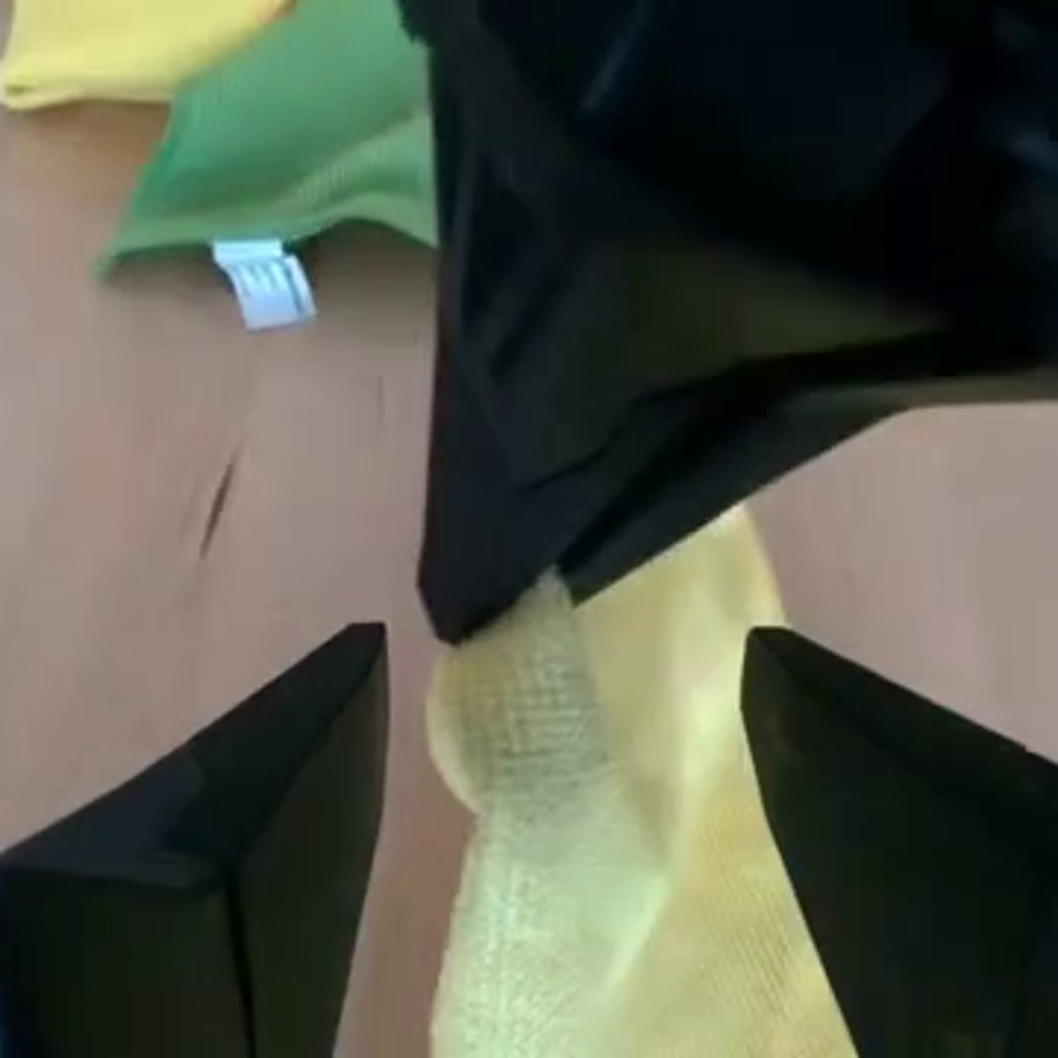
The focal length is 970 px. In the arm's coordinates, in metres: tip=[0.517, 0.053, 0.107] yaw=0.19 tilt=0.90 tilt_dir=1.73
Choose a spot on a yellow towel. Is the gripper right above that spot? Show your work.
Yellow towel: at (583, 877)
Going straight down, the gripper lands at: (539, 722)
Offset right in the picture ≈ 0.007 m
Offset up in the picture ≈ -0.016 m
Picture right, in the arm's axes = (cos(yaw), sin(yaw)) = (cos(0.19), sin(0.19)) = (0.982, 0.189)
Picture up, in the arm's axes = (-sin(yaw), cos(yaw)) = (-0.189, 0.982)
Move = offset right × picture right + offset up × picture up = 0.007 × (0.982, 0.189) + (-0.016) × (-0.189, 0.982) = (0.010, -0.014) m
New position = tip + move = (0.517, 0.053) + (0.010, -0.014) = (0.527, 0.039) m
Distance to move = √(0.010² + (-0.014)²) = 0.017 m
Lined up (within 0.02 m)? 0.017 < 0.02, so yes
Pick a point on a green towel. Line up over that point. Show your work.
Green towel: at (295, 151)
Going straight down, the gripper lands at: (539, 722)
Offset right in the picture ≈ -0.053 m
Offset up in the picture ≈ 0.190 m
Picture right, in the arm's axes = (cos(yaw), sin(yaw)) = (cos(0.19), sin(0.19)) = (0.982, 0.189)
Picture up, in the arm's axes = (-sin(yaw), cos(yaw)) = (-0.189, 0.982)
Move = offset right × picture right + offset up × picture up = -0.053 × (0.982, 0.189) + 0.190 × (-0.189, 0.982) = (-0.088, 0.177) m
New position = tip + move = (0.517, 0.053) + (-0.088, 0.177) = (0.429, 0.230) m
Distance to move = √((-0.088)² + 0.177²) = 0.198 m
Already lined up (within 0.02 m)? 0.198 ≥ 0.02, so no
